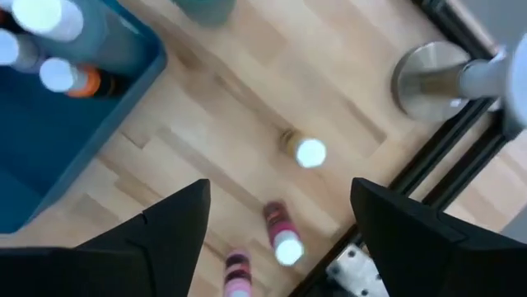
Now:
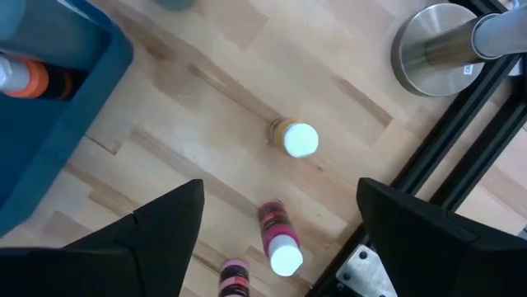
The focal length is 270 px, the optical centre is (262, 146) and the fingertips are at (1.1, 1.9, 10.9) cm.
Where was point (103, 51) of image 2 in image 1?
[150, 62]
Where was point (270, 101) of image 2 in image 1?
[283, 113]
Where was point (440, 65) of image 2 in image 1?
[432, 96]
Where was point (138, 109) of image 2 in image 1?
[167, 110]
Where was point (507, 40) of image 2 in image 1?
[485, 86]
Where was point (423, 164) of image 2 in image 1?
[411, 178]
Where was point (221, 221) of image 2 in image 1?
[230, 215]
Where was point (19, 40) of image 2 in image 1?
[96, 55]
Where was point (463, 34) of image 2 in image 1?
[452, 72]
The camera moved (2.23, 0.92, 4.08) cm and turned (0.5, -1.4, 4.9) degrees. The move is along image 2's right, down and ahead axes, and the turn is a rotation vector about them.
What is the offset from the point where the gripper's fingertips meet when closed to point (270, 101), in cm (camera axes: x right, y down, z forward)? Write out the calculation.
Match in image 1: (283, 113)
Lens distortion: small
Corrected for the turn = (283, 113) rotated by (-0.5, 1.4, -4.9) degrees = (287, 113)
Parallax in x = 287 - 270 = 17 px
Pixels from centre = 287 - 262 = 25 px
Depth = (focal length × move right - pixels from centre × move ahead) / parallax = (270 × 2.23 - 25 × 4.08) / 17 = (602.1 - 102) / 17 = 500.1 / 17 = 29.4 cm
Right of the camera = (x - centre x) × depth / focal length = (270 - 262) × 29.4 / 270 = 0.9 cm
Down from the camera = (y - centre y) × depth / focal length = (101 - 146) × 29.4 / 270 = -4.9 cm
From the fingertips = (right, down, depth) - fingertips = (0.9, -4.9, 29.4) - (1.1, 1.9, 10.9) = (-0.2, -6.8, 18.5) cm
Is that point where the fingertips would close? no
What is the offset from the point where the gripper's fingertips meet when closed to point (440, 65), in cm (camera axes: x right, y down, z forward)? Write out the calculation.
Match in image 1: (432, 96)
Lens distortion: small
Corrected for the turn = (432, 96) rotated by (-0.5, 1.4, -4.9) degrees = (436, 83)
Parallax in y = 83 - 65 = 18 px
Pixels from centre = 83 - 146 = -63 px
Depth = (focal length × move down - pixels from centre × move ahead) / parallax = (270 × 0.92 - (-63) × 4.08) / 18 = (248.4 - (-257.04)) / 18 = 505.44 / 18 = 28.1 cm
Right of the camera ≈ 18.8 cm
Down from the camera ≈ -8.5 cm
From the fingertips = (right, down, depth) - fingertips = (18.8, -8.5, 28.1) - (1.1, 1.9, 10.9) = (17.7, -10.4, 17.2) cm
Is that point where the fingertips would close? no
